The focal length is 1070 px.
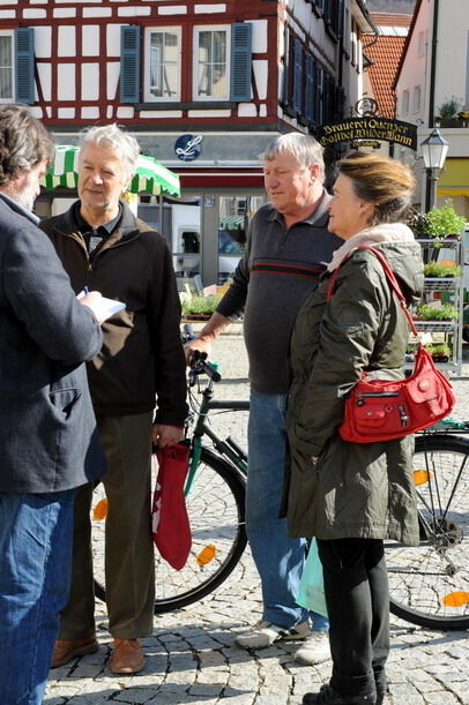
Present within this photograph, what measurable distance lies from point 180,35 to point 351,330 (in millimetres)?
22272

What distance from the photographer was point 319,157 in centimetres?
400

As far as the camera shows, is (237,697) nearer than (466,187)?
Yes

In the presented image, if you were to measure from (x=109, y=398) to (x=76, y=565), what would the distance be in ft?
2.24

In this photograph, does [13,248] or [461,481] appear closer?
[13,248]

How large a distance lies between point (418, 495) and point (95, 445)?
1.44m

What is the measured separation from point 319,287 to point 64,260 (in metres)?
0.99

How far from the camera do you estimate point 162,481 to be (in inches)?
157

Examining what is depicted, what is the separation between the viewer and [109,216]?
380cm

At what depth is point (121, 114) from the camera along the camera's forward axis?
80.3 feet

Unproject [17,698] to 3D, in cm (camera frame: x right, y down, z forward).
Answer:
(-62, 99, 303)

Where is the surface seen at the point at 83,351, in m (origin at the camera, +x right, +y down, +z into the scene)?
(-0.42, 0.00, 2.95)

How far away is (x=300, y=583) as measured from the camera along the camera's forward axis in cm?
394

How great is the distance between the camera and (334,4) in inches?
1264

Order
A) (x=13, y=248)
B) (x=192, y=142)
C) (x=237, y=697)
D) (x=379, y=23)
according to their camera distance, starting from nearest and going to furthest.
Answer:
(x=13, y=248), (x=237, y=697), (x=192, y=142), (x=379, y=23)

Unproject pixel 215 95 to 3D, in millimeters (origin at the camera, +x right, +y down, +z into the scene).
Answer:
(-433, -5818, 24332)

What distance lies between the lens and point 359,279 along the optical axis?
3167mm

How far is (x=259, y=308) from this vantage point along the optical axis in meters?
3.99

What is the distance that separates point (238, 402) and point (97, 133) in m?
1.27

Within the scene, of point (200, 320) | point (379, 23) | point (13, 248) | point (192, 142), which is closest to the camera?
point (13, 248)

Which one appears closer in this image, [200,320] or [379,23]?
[200,320]

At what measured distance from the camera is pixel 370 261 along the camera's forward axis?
3.18 meters

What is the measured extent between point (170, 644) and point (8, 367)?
162 centimetres
